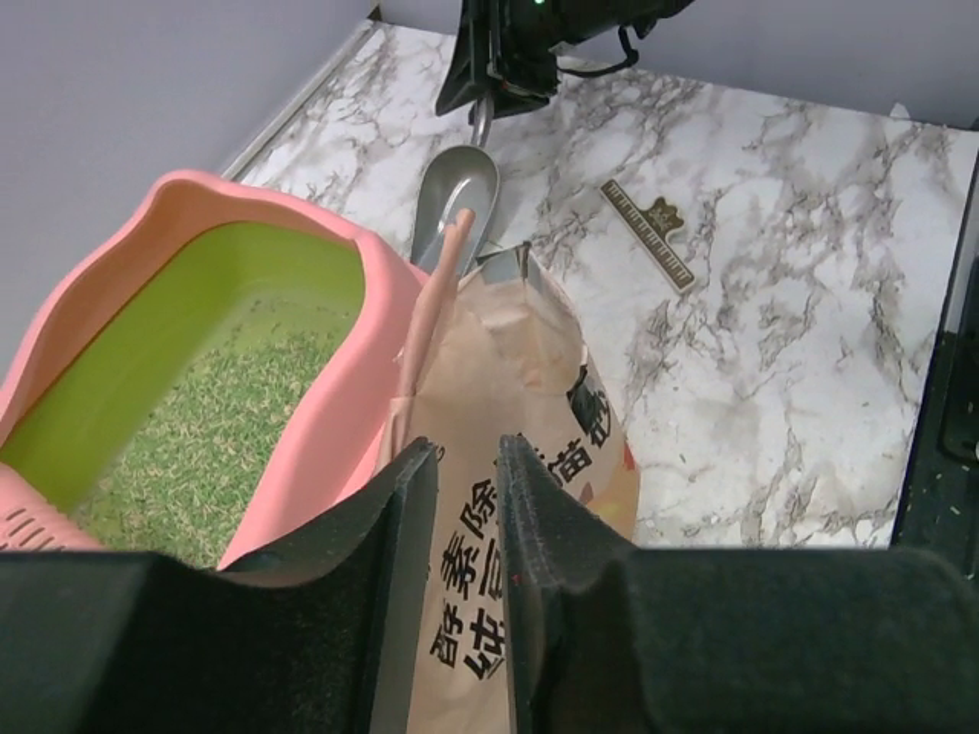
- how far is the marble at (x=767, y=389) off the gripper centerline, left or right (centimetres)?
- right by 22.5 cm
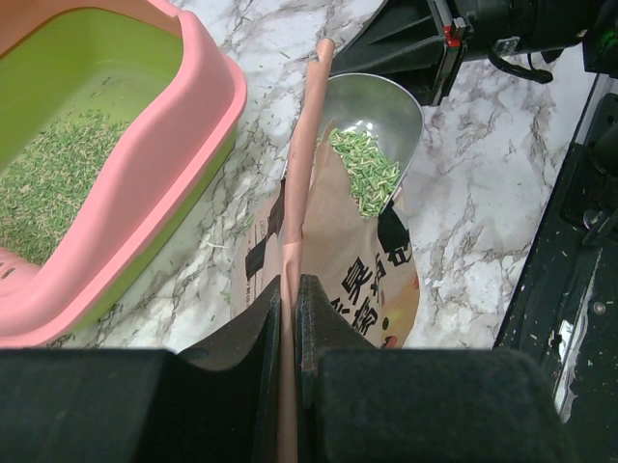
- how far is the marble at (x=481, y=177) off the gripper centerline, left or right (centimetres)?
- right by 20.7 cm
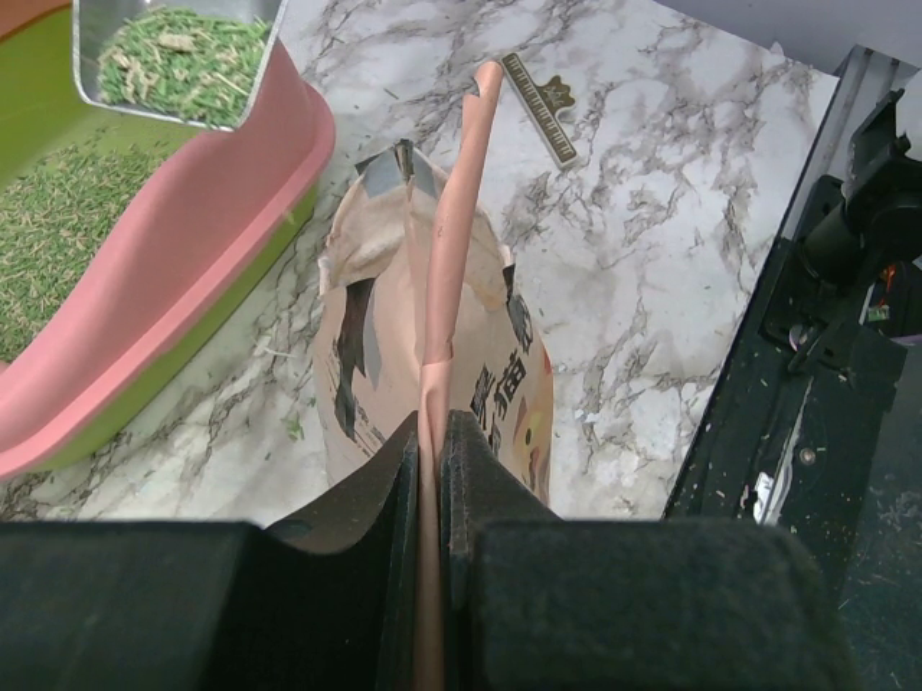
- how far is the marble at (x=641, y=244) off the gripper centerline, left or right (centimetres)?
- right by 16.3 cm
